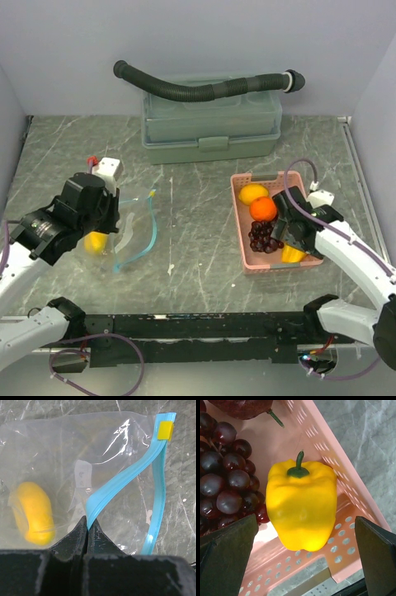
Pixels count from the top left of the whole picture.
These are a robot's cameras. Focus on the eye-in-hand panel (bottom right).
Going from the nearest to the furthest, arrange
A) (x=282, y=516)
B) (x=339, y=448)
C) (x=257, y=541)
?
(x=339, y=448), (x=282, y=516), (x=257, y=541)

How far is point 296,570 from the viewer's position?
19.3 centimetres

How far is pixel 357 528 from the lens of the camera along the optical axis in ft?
0.441

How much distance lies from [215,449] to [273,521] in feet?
0.295

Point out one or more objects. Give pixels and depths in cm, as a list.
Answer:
- dark reddish fruit (242,408): 15.0 cm
- yellow pepper (302,504): 15.3 cm
- pink basket (340,453): 12.3 cm

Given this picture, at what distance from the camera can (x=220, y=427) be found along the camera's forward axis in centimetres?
16.6

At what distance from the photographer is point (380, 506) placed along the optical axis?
22.5 centimetres

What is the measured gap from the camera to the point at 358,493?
0.470ft

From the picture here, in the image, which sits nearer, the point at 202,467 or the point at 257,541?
the point at 202,467

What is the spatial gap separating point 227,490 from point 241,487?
12 millimetres

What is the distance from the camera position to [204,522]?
0.163 m

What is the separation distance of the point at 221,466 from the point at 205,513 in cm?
4.5

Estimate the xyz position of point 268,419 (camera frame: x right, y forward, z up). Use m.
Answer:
(-0.031, 0.190, 0.083)

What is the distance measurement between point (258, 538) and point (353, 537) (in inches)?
4.78

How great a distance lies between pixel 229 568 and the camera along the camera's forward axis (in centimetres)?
10.5

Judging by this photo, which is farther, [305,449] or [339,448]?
[305,449]

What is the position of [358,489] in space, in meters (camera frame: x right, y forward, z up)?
(0.047, 0.135, 0.007)

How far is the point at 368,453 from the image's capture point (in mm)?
205
